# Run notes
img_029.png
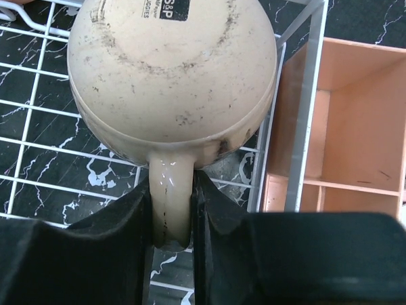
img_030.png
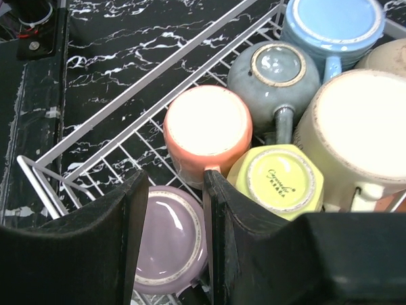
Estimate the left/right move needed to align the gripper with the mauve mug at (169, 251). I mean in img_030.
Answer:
0.008 meters left.
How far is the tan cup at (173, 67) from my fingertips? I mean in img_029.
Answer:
About 0.067 meters.
